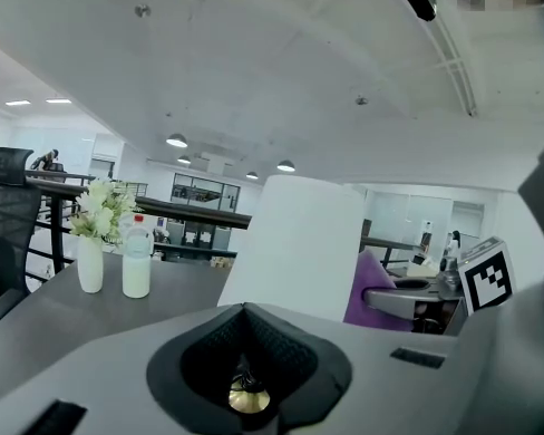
Which is the closer of the two, pixel x=211, y=95 or the shade @ x=298, y=241?

The shade @ x=298, y=241

quick check: pixel x=359, y=86 or pixel x=266, y=327 closer to cam?

Pixel x=266, y=327

Could you figure out which of pixel x=361, y=123 and pixel x=312, y=89 is farther away?

Pixel x=361, y=123

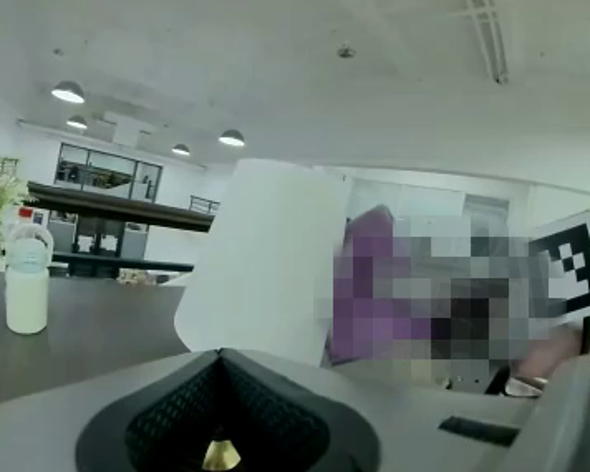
Which is the closer of the two, pixel x=110, y=171 or the cloth @ x=363, y=288?

The cloth @ x=363, y=288

quick check: the lamp @ x=265, y=254 or pixel x=357, y=53 closer to cam?

The lamp @ x=265, y=254

Could you figure out which of pixel x=300, y=75 and pixel x=42, y=288 is farther away?

Pixel x=300, y=75

